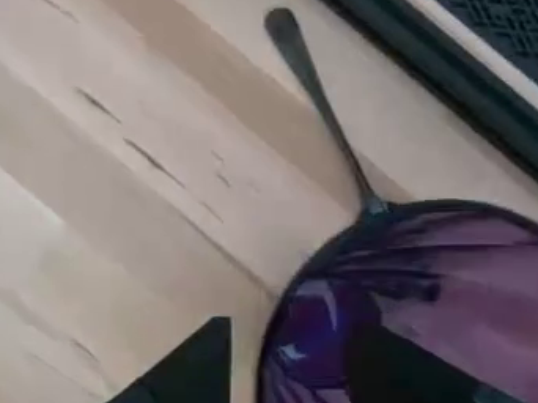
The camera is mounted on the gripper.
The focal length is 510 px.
- If the gripper moves 100 mm in the direction it points, is it still short of the thin metal handle at x=279, y=22, or not? True or false?
- True.
- How should the TCP move vertically in its camera image, up or down, to point straight at the thin metal handle at x=279, y=22?
- Up, in the camera frame.
